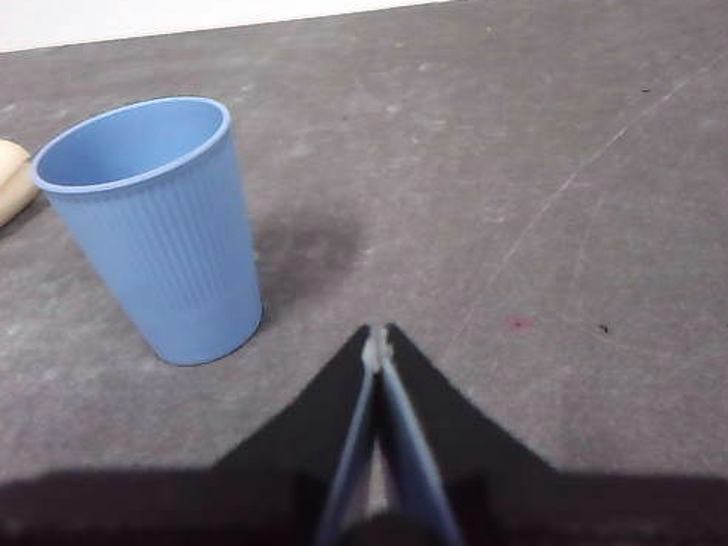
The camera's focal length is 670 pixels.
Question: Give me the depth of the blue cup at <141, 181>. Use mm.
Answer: 247 millimetres

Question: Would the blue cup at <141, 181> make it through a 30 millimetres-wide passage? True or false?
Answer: False

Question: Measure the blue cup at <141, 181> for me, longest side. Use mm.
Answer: 119 millimetres

